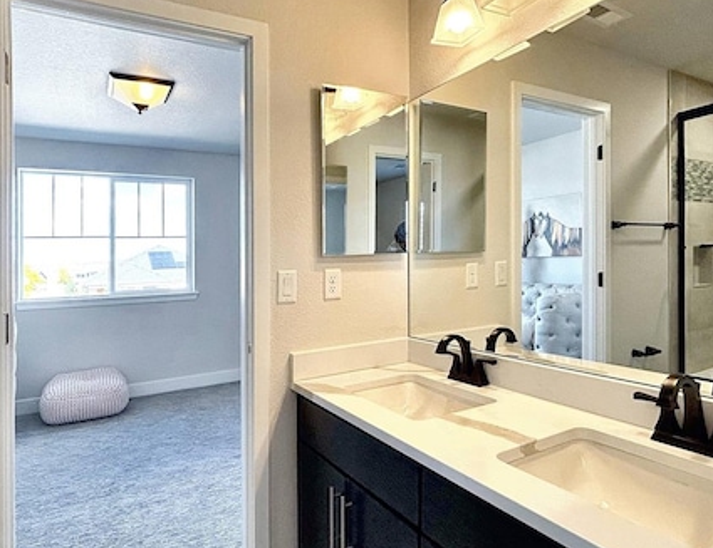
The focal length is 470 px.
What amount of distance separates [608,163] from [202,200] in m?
4.20

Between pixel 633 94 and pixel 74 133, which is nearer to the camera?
pixel 633 94

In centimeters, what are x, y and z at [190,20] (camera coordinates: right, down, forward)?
(-56, -84, 160)

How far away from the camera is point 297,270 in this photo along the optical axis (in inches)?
71.0

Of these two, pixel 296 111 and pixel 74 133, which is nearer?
pixel 296 111

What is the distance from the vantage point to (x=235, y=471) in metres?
2.87

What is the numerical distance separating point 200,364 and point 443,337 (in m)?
3.63

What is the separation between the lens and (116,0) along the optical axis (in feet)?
4.85

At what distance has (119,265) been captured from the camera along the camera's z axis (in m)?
4.54

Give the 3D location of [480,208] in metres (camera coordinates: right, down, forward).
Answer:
(0.48, -0.25, 1.89)

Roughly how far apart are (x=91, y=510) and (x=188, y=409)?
5.69 ft

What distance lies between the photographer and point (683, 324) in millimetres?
1254

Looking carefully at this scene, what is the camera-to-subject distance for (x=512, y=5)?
5.27 feet

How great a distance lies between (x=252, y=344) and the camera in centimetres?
171

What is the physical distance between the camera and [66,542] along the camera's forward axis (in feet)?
6.86

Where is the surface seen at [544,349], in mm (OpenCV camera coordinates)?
(621, 257, 1594)

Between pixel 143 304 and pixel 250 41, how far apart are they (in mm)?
3510

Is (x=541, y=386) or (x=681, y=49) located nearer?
(x=681, y=49)

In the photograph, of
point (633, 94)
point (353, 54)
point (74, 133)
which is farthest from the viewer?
point (74, 133)

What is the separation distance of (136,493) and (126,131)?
2.99 m

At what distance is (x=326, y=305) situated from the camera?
73.7 inches

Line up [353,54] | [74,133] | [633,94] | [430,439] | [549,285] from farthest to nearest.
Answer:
1. [74,133]
2. [353,54]
3. [549,285]
4. [633,94]
5. [430,439]

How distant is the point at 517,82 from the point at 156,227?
3995mm
